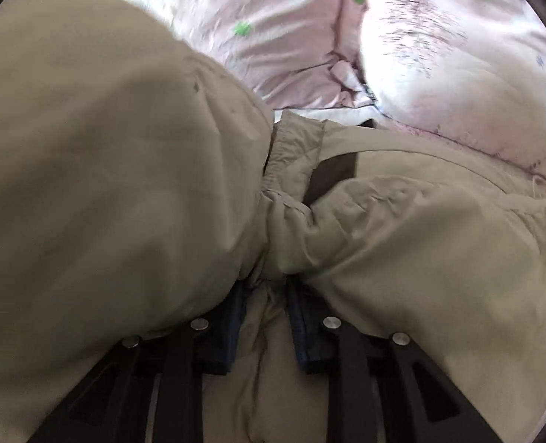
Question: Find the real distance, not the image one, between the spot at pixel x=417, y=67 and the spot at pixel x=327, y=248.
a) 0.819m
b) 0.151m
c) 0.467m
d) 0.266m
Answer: d

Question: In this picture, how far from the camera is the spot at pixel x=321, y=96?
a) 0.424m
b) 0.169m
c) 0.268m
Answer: c

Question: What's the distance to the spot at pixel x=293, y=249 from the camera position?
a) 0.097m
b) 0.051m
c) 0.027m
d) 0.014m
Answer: a

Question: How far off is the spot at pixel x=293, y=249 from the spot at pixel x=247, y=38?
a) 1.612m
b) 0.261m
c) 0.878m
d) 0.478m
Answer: b

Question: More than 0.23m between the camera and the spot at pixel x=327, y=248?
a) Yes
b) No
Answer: b

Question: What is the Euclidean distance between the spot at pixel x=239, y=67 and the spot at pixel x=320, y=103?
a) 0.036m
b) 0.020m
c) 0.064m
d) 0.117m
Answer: d

